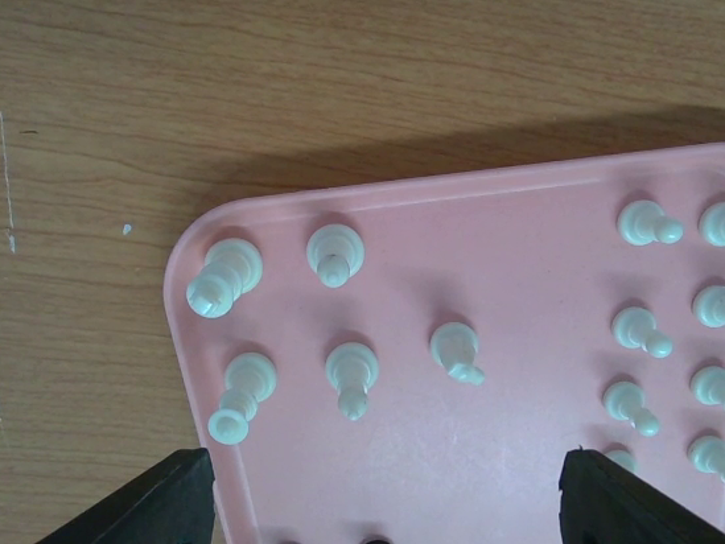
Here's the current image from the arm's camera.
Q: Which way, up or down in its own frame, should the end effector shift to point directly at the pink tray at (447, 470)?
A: down
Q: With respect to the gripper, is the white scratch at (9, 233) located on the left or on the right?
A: left
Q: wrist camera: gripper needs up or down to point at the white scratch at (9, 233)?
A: up
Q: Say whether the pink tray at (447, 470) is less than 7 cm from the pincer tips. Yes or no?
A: No.
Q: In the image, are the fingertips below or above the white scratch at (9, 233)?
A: Below.
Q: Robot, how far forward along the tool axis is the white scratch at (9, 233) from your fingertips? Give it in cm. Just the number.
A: 9.7
